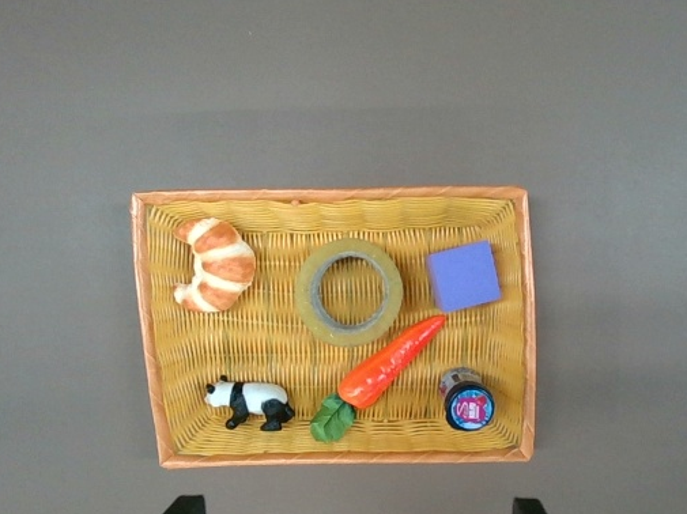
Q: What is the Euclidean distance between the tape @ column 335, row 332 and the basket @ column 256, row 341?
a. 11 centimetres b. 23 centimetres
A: a
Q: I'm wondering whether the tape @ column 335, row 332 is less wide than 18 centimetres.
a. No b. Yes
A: b
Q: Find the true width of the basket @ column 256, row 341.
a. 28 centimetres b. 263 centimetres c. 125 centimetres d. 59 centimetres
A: a
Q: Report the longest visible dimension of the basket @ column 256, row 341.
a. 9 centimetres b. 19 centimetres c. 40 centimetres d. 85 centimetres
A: c
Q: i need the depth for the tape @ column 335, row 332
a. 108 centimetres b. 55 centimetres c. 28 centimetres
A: b
